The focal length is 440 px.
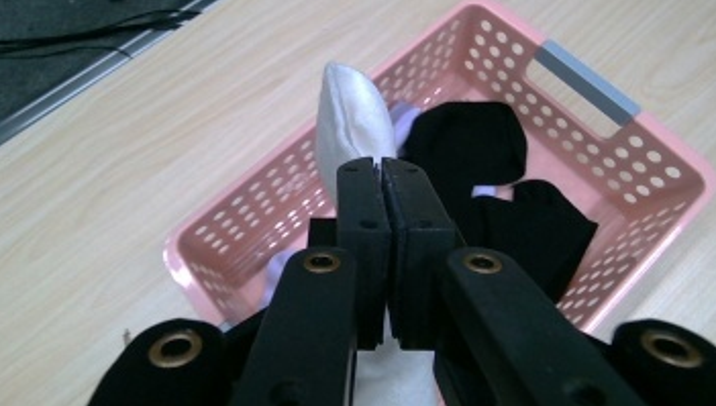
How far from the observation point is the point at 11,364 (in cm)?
33.0

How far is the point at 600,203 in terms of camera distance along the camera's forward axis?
1.185 ft

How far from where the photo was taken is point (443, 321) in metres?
0.084

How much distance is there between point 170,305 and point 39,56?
3.980ft

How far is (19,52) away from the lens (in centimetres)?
118.4

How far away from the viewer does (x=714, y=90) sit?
399 millimetres

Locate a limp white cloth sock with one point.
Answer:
[353, 123]

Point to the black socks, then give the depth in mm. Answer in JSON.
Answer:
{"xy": [539, 229], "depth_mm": 330}

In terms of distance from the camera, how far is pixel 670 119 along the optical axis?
15.34 inches

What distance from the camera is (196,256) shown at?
29.9 centimetres

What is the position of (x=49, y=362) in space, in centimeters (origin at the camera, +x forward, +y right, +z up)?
(33.0, -23.4, -12.1)

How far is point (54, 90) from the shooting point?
1144 millimetres

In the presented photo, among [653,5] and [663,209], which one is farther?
[653,5]

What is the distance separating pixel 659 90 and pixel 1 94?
1.444 meters

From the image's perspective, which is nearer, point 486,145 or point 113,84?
point 486,145

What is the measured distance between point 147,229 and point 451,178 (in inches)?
9.85

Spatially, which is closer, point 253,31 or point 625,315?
point 625,315

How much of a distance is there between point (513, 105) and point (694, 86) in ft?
0.577

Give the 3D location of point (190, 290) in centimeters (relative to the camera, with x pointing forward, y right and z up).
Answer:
(26.3, -10.0, -5.2)
